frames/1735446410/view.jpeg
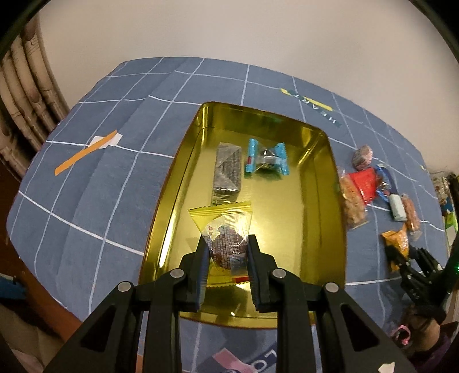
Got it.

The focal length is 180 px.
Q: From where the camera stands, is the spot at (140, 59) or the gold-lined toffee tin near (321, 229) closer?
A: The gold-lined toffee tin near (321, 229).
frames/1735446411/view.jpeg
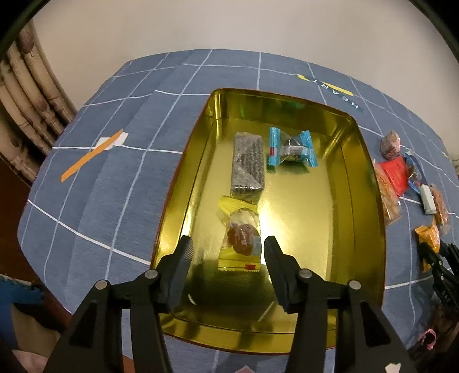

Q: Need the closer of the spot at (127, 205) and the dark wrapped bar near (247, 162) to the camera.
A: The dark wrapped bar near (247, 162).
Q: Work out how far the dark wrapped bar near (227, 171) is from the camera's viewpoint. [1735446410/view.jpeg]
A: 17.4 cm.
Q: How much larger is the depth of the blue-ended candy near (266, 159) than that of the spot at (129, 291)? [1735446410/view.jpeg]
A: 14.4 cm.
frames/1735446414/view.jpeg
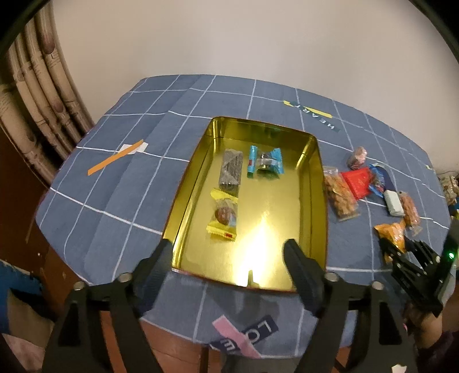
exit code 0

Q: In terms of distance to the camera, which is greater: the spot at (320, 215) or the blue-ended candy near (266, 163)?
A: The blue-ended candy near (266, 163).
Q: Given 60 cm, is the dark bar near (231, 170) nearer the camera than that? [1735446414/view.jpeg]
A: Yes.
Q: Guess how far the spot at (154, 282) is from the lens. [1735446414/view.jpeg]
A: 7.3 cm.
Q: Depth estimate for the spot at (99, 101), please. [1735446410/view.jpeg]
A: 27.0 cm.
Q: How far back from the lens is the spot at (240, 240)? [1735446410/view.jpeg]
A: 10.9 cm.
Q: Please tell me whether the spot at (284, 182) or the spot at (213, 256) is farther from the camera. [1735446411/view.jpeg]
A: The spot at (284, 182).
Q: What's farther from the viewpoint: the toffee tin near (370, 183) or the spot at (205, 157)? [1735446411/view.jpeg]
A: The spot at (205, 157).
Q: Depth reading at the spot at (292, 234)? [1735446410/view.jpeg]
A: 19.1 cm.
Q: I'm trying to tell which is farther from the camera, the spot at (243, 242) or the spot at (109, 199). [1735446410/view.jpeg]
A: The spot at (109, 199).
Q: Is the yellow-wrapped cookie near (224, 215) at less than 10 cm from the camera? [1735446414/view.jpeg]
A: No.
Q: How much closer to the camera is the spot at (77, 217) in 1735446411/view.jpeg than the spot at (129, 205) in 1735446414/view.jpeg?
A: 7.5 cm.
